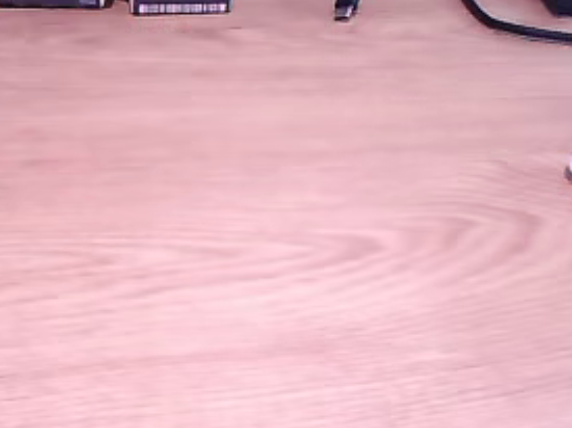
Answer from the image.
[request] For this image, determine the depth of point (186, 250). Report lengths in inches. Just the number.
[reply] 12.5
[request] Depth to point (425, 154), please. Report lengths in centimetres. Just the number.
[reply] 37.4
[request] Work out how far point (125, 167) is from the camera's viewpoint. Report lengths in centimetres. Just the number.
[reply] 35.3
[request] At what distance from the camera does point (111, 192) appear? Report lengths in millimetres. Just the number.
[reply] 341
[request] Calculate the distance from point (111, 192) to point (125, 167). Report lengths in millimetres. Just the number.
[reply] 16
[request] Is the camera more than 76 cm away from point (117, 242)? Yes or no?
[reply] no
